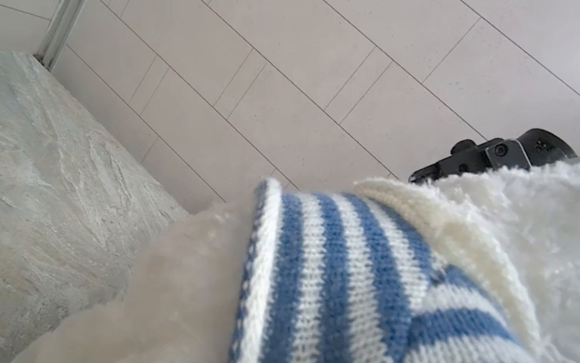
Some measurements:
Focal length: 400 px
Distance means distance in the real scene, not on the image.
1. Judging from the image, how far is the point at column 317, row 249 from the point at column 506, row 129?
Roughly 70.1 cm.
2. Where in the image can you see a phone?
There isn't a phone in this view.
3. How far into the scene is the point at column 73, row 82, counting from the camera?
Roughly 82.9 cm.
